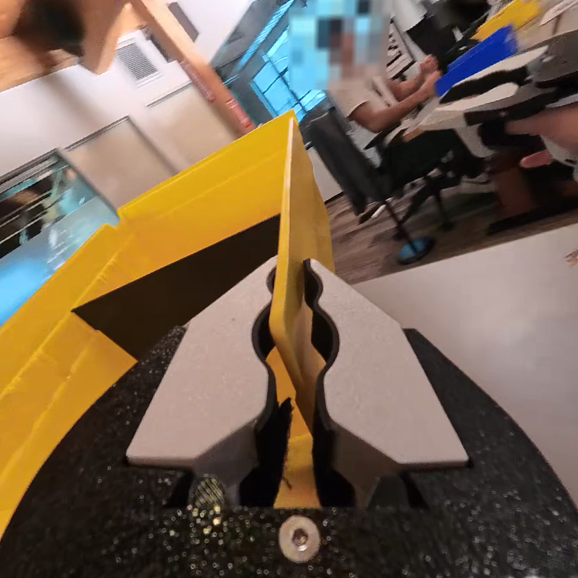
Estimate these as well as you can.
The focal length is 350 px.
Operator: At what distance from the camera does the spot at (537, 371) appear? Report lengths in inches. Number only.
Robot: 14.1
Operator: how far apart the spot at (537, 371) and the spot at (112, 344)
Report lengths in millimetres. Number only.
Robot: 412
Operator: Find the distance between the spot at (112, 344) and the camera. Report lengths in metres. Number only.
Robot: 0.292
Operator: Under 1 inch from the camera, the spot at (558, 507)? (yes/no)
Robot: no
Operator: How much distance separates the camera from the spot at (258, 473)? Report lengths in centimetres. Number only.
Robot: 12.2
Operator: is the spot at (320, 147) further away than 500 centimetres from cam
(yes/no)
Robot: no
